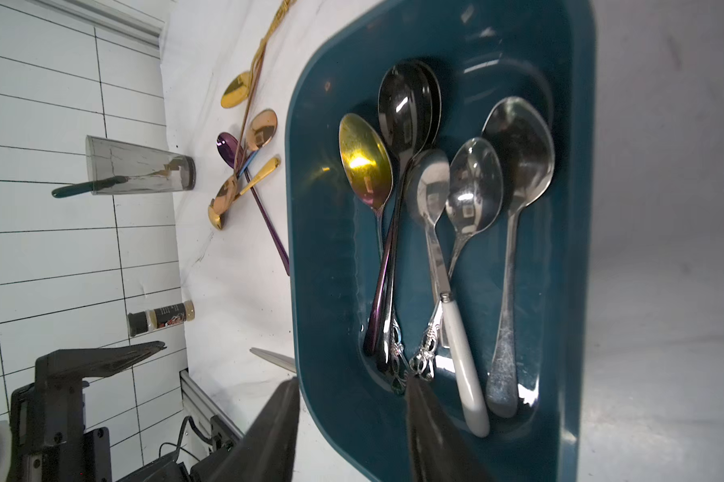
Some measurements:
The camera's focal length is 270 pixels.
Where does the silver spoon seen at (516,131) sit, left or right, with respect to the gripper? right
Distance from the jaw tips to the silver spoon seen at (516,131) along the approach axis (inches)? around 3.1 in
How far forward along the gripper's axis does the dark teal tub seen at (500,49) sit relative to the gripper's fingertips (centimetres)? around 10.5 cm
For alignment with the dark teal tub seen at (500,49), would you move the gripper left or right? right
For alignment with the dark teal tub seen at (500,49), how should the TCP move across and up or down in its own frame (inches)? 3.0 in to the right and 4.3 in up
